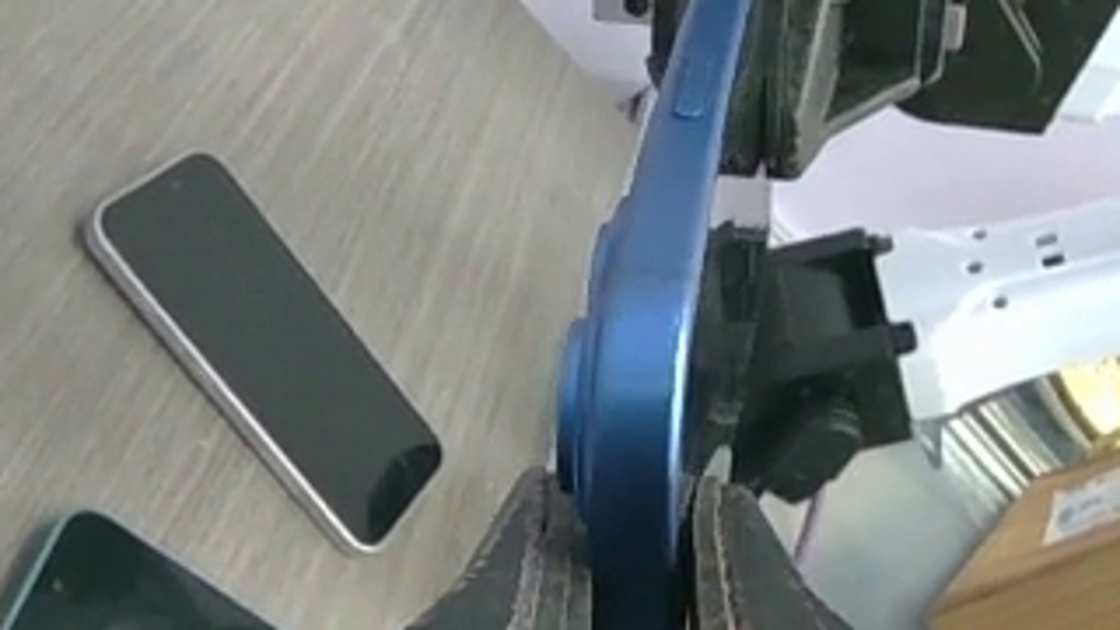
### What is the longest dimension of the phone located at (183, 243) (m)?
Approximately 0.144 metres.

